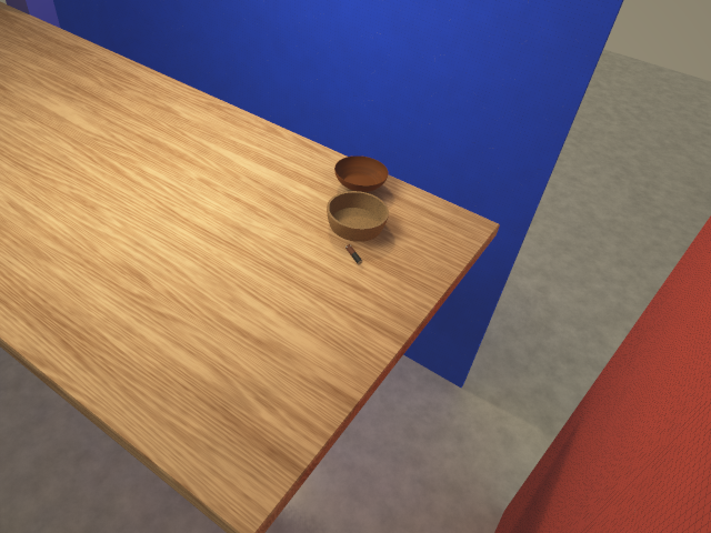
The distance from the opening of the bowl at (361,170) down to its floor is 1.2 inches.
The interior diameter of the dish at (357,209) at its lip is 4.1 inches.
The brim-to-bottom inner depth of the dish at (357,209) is 1.2 inches.
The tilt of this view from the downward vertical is 47 deg.
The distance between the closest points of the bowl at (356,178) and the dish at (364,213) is 0.7 inches.
